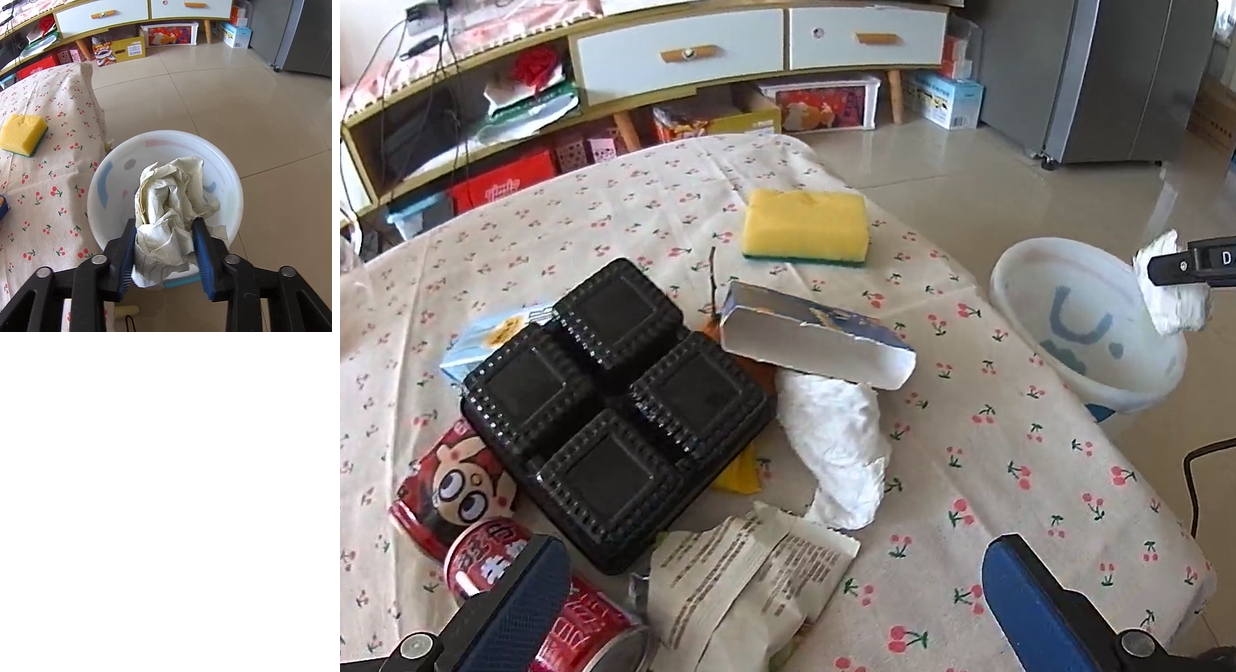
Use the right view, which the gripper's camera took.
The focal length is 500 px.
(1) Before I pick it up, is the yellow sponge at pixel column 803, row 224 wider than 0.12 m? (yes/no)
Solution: No.
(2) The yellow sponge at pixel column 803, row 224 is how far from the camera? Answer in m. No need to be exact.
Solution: Roughly 0.32 m.
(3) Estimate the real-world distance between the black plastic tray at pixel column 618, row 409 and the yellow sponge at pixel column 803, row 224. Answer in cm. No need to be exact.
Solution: Roughly 19 cm.
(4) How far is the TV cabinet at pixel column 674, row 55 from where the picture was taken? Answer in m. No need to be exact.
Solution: Roughly 0.86 m.
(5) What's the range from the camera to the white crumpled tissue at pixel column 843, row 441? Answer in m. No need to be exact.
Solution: Roughly 0.22 m.
